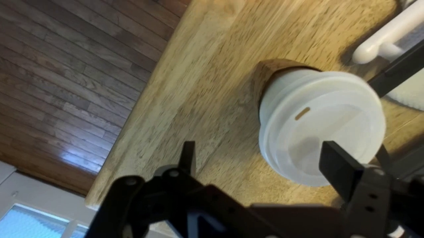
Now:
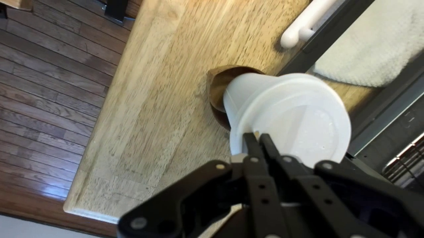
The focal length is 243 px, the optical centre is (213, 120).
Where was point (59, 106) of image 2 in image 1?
[86, 78]
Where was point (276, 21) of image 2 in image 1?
[350, 28]
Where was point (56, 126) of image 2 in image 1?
[81, 98]
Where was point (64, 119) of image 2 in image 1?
[89, 92]
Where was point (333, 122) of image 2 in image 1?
moved
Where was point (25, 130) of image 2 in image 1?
[52, 98]
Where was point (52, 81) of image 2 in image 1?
[81, 52]
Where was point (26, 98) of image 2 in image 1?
[55, 67]
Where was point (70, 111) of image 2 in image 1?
[96, 84]
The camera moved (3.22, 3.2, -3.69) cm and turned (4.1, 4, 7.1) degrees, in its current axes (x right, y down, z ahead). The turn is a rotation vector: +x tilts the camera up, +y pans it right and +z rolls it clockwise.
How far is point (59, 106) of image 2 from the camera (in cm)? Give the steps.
Match in image 1: (86, 78)
Lens distortion: small
Corrected for the turn = (86, 78) rotated by (-4.1, -4, -7.1) degrees = (61, 112)
Disparity in y = 112 - 106 = 6 px, too small to triangulate
Depth: about 123.0 cm
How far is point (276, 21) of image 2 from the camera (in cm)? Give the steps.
Match in image 1: (350, 28)
Lens distortion: small
Corrected for the turn = (350, 28) rotated by (-4.1, -4, -7.1) degrees = (315, 36)
Disparity in x = 315 - 276 = 39 px
Pixels from centre = 315 - 213 = 102 px
Depth = (focal length * move right - pixels from centre * move ahead) / disparity = (243 * 3.22 - 102 * (-3.69)) / 39 = (782.46 - (-376.38)) / 39 = 1158.84 / 39 = 29.7 cm
